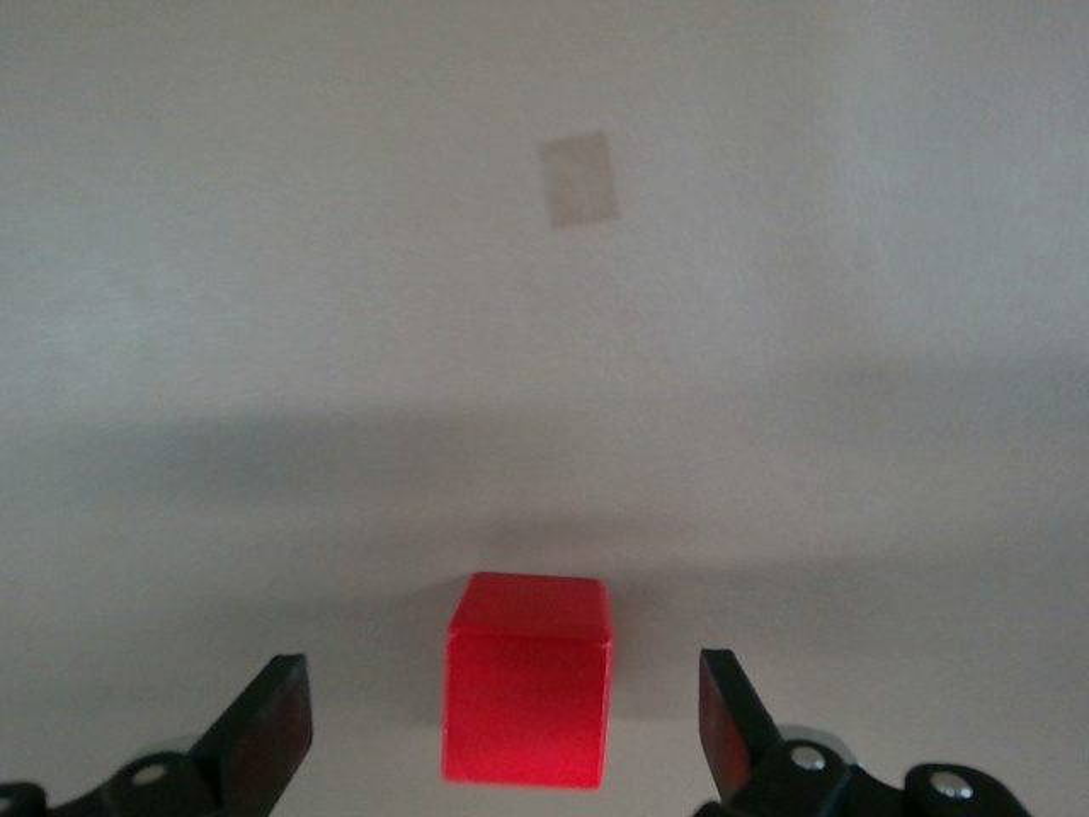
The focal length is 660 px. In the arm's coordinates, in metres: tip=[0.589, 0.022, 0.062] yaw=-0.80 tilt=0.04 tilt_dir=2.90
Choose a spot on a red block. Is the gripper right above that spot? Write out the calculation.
Red block: pixel (526, 703)
Going straight down, the gripper lands at: (517, 618)
Gap right in the image ≈ 0.003 m
Gap up in the image ≈ -0.023 m
Image right, in the arm's axes = (cos(yaw), sin(yaw)) = (cos(-0.80), sin(-0.80)) = (0.697, -0.717)
Image up, in the arm's axes = (-sin(yaw), cos(yaw)) = (0.717, 0.697)
Move = gap right × image right + gap up × image up = 0.003 × (0.697, -0.717) + (-0.023) × (0.717, 0.697) = (-0.014, -0.018) m
Goal = tip + move = (0.589, 0.022) + (-0.014, -0.018) = (0.575, 0.004) m
Length of the move = √((-0.014)² + (-0.018)²) = 0.023 m
Lined up (within 0.02 m)? 0.023 ≥ 0.02, so no
